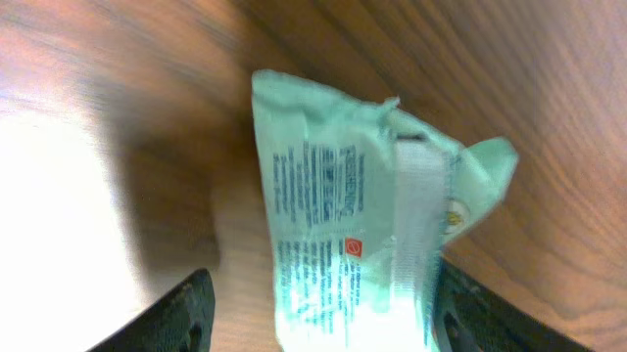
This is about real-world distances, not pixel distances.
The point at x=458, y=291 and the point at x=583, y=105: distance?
Measured point to point, the point at x=458, y=291 and the point at x=583, y=105 are 16.6 centimeters apart.
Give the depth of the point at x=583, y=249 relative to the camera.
Seen from the camera, the point at x=583, y=249 lies at a depth of 22.6 centimeters.
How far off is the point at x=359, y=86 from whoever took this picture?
Looking through the camera, the point at x=359, y=86 is about 11.0 centimeters away.
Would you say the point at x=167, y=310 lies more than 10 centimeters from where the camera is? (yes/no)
No
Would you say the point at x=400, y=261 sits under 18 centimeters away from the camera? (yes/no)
Yes
